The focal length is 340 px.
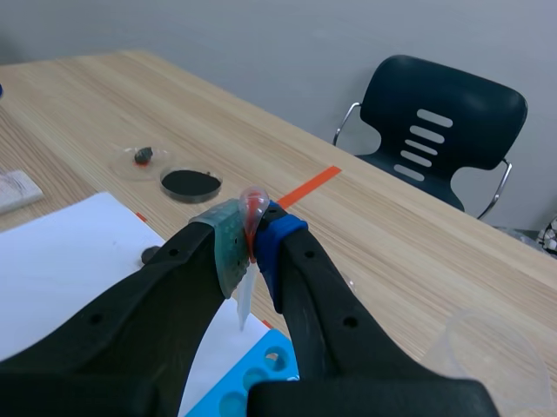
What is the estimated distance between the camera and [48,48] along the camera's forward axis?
3.766 feet

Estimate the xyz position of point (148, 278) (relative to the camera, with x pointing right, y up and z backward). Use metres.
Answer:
(-0.030, -0.016, -0.076)

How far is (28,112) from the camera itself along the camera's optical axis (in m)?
0.576

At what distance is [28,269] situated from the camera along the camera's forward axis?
0.348 metres

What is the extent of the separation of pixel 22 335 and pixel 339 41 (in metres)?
1.130

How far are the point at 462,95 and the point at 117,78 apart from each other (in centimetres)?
92.0

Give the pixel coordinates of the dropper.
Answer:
(245,300)

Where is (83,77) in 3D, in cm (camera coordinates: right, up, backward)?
(-42.4, 27.3, -71.0)

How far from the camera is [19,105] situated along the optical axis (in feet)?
1.922

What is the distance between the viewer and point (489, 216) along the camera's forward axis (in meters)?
1.573

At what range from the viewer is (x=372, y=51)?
112.2 cm

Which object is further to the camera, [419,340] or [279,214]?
[419,340]

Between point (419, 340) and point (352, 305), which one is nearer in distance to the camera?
point (352, 305)

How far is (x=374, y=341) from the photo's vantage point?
6.1 cm

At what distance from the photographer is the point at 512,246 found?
513mm

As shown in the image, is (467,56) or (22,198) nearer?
(22,198)

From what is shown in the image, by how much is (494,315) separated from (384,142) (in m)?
0.862

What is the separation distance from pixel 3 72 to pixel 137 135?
1.158 feet
